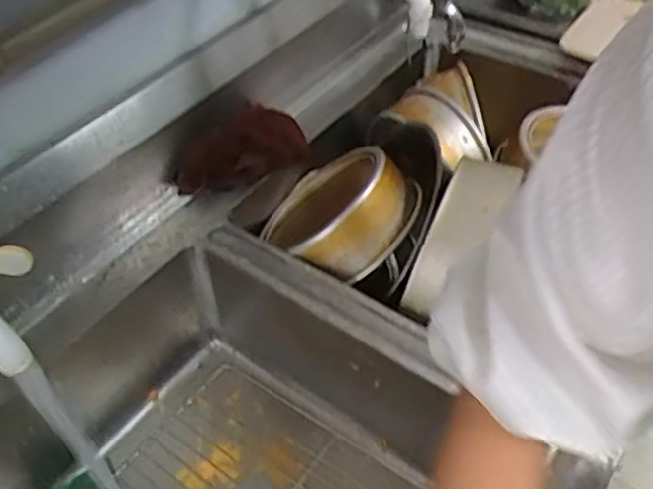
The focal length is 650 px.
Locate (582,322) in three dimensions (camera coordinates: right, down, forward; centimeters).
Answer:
(12.3, 3.7, 31.8)

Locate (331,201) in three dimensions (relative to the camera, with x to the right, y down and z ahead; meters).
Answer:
(0.006, -0.058, 0.875)

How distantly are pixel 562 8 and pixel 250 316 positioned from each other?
0.67 metres

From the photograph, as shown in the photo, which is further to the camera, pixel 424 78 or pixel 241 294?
pixel 424 78

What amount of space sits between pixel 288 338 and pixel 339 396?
0.10 metres

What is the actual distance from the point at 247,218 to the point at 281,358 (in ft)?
0.62

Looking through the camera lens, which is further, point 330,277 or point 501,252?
point 330,277

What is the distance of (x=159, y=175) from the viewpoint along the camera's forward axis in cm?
77.1

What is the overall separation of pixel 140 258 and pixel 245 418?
24.3 centimetres

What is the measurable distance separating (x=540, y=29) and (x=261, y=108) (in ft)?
1.59

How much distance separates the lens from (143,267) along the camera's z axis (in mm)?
708

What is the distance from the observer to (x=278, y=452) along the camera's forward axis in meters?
0.76

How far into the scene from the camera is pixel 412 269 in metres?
0.68

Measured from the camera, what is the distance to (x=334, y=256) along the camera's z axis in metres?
0.71

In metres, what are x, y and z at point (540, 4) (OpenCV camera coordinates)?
(0.326, -0.367, 1.006)

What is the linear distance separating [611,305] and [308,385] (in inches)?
22.58

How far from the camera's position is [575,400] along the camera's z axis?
1.047 feet

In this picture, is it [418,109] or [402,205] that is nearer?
[402,205]

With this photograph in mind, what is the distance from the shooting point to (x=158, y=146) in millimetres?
745

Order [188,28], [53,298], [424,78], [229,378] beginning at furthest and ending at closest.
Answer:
[424,78] → [229,378] → [188,28] → [53,298]

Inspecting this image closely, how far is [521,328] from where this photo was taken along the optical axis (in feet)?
1.10

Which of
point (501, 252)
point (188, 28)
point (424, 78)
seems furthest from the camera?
point (424, 78)

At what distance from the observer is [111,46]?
2.205 ft
